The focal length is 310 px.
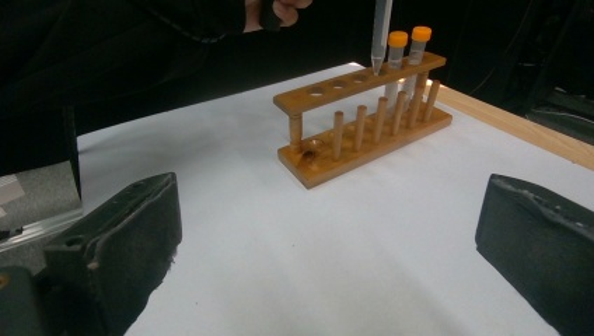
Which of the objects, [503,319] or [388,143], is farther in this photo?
[388,143]

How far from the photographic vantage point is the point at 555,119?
155.5cm

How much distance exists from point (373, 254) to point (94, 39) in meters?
0.311

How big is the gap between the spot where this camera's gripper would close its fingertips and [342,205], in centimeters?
20.4

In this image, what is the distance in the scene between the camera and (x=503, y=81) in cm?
135.5

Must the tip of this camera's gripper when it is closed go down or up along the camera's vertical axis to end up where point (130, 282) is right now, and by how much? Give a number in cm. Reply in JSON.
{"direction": "down", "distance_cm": 1.7}

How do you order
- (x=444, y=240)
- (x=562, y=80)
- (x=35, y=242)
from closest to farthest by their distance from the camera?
(x=444, y=240)
(x=35, y=242)
(x=562, y=80)

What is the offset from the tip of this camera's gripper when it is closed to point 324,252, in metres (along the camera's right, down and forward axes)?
(0.016, 0.066, 0.156)

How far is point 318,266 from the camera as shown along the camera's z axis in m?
0.257

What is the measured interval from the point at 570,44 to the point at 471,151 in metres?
1.366

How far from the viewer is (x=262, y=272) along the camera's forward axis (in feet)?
0.835

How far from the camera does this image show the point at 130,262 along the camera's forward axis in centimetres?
6.6

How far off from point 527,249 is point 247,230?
0.799 feet

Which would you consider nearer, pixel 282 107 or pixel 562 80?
pixel 282 107

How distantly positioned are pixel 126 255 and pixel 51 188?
1669 millimetres

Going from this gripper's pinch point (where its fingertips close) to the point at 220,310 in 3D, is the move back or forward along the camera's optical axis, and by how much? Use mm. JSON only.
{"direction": "forward", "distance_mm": 118}

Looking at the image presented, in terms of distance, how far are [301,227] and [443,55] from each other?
138.9 cm

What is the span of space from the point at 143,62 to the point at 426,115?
13.26 inches

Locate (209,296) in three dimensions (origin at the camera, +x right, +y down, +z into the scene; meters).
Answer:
(-0.068, 0.101, 0.240)

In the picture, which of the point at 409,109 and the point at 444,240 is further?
the point at 409,109

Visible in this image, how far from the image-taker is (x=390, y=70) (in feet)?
1.189

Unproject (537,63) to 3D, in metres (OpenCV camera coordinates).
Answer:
(1.079, -0.470, 1.348)

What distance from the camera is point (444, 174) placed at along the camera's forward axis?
1.124ft

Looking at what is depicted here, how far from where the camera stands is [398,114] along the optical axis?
0.358 meters

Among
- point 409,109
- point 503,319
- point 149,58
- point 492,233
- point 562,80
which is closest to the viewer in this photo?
point 492,233

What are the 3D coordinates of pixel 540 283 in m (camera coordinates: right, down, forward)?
(0.057, 0.027, 0.071)

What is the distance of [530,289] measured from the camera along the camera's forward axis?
73 millimetres
